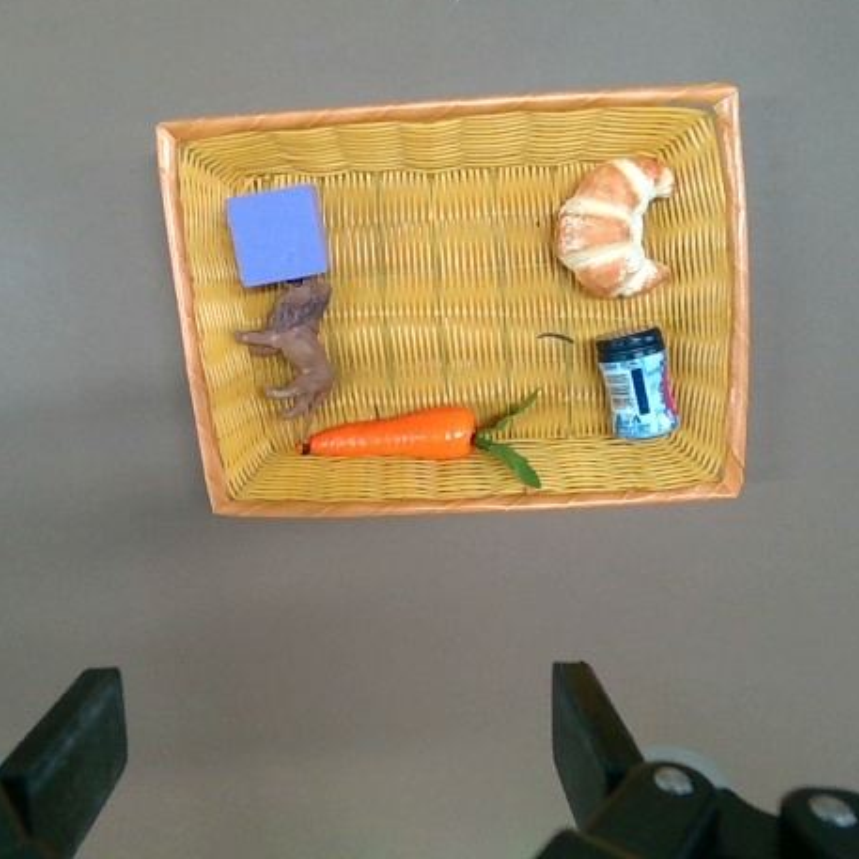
How much should the hand move in the plane perpendicular to the gripper's axis to point right at the purple cube at (x=279, y=237), in inches? 2.4 to the left, 5.5 up
left shift needed to align gripper with the croissant at (x=600, y=220)? no
what sideways move puts the gripper in line with the toy carrot at (x=437, y=435), in inches? 2.0 to the right
How far in front of the end effector tip, along its axis, is the toy carrot at (x=437, y=435), in inches? Digits only. 15.5
Tell me the along-axis distance from the gripper's tips to the purple cube at (x=279, y=237). Give it in inches. Digits only. 14.0
Gripper frame: the croissant at (x=600, y=220)'s up/down offset from the tool axis, in inches? 6.0 up
Report the distance the croissant at (x=600, y=220) lies ahead of the fingertips along the gripper's heading. Give it in inches. Digits only. 14.2
